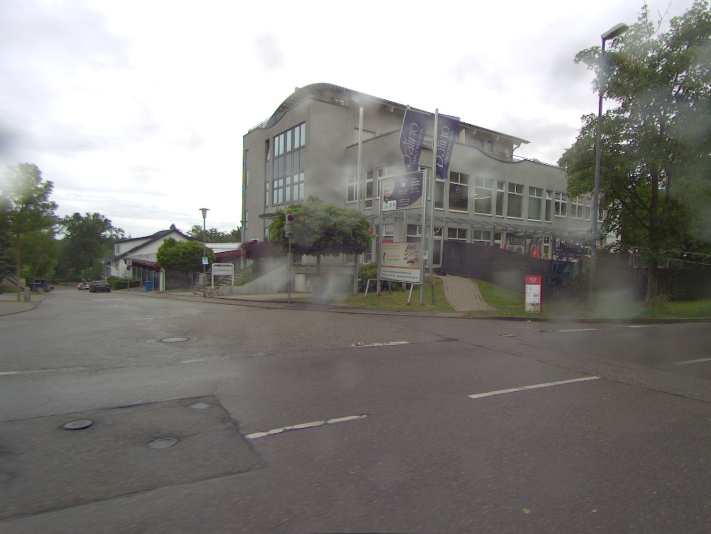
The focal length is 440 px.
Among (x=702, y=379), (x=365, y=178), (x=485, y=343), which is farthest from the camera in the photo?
(x=365, y=178)

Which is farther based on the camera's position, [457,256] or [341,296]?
[457,256]

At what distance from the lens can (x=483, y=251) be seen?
892 inches

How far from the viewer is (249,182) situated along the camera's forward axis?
126ft

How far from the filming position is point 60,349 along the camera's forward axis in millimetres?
7082

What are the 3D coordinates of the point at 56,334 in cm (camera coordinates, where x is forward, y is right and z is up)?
(854, -575, -125)

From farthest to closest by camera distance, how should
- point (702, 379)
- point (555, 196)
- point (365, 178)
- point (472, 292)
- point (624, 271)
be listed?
point (555, 196)
point (365, 178)
point (624, 271)
point (472, 292)
point (702, 379)

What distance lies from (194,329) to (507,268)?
16141 mm

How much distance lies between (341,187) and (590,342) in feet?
80.3

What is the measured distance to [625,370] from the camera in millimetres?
6482

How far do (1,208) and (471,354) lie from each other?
1129 inches

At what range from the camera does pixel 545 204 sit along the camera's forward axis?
36022mm

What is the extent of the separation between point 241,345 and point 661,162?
546 inches

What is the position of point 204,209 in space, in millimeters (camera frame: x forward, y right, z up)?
(25748, -8810, 3199)

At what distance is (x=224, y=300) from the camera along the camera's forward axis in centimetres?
1873

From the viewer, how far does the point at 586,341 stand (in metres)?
8.98

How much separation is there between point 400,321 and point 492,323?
240 cm

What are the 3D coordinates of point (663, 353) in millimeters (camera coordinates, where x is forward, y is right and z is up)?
(7874, 5623, -1521)

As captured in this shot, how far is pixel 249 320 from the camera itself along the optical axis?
10.9 metres

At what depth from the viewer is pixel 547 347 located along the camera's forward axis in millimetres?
8150

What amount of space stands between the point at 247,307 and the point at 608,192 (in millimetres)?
13588

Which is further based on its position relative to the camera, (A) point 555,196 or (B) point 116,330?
(A) point 555,196

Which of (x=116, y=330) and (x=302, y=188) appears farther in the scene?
(x=302, y=188)
